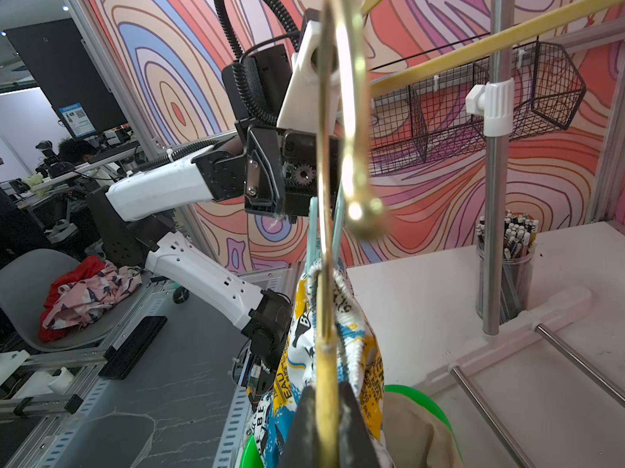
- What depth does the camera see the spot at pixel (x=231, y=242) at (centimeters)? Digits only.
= 85.5
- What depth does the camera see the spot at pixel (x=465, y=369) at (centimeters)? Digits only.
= 46.0
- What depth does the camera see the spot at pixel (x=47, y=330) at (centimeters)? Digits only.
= 97.2
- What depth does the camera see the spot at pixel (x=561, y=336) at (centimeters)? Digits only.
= 47.9
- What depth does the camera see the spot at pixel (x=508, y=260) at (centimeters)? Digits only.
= 44.9
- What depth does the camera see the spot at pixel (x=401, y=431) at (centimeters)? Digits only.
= 34.8
